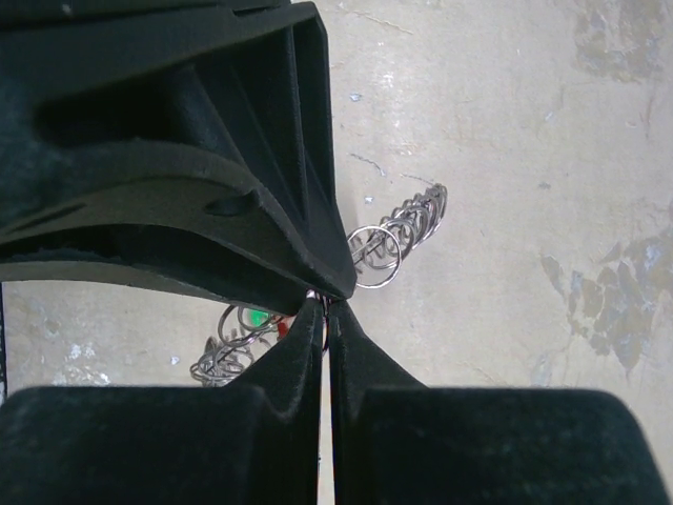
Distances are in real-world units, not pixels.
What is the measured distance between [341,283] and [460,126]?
0.239m

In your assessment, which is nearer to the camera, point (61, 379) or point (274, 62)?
point (274, 62)

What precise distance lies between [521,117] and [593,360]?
19.2cm

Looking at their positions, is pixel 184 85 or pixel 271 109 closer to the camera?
pixel 184 85

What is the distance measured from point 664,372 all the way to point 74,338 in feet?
1.411

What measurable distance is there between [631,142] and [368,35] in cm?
22.3

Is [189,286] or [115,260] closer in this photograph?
[115,260]

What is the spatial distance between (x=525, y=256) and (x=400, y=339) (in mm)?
113

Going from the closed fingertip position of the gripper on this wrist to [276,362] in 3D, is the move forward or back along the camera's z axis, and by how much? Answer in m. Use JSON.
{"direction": "back", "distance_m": 0.060}

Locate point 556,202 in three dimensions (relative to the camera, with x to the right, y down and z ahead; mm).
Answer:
(165, -37, 344)

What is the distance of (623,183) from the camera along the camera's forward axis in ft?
1.170

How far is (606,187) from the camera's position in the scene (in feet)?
1.159

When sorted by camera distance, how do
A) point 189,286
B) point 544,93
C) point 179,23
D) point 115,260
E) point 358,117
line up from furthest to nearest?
point 544,93
point 358,117
point 189,286
point 115,260
point 179,23

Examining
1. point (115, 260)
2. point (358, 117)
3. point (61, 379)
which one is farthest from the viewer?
point (358, 117)

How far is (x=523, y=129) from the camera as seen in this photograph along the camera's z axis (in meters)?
0.340

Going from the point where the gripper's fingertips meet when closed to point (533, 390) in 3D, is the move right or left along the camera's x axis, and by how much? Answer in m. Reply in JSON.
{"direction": "right", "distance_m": 0.018}

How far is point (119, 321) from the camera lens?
0.918 feet

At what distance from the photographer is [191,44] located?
6.1cm

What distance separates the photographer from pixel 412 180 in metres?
0.321

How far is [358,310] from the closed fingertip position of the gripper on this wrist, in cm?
16.3

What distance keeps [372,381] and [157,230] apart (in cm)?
5.3

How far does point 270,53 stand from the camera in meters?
0.096

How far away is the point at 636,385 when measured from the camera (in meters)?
0.354

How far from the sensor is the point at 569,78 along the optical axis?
349 millimetres

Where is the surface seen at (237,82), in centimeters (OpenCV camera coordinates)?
(-2.1, -3.6, 9.8)

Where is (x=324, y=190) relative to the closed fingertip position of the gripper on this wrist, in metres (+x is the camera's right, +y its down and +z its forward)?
(0.000, -0.035, -0.017)

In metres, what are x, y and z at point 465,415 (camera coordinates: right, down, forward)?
(0.009, 0.012, 0.033)
